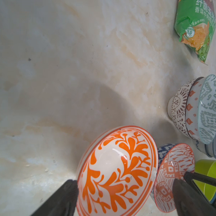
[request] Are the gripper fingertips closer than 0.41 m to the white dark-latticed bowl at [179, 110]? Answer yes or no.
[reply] Yes
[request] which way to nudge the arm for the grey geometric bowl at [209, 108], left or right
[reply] Right, I think.
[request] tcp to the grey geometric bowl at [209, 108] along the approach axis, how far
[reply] About 0.18 m, forward only.
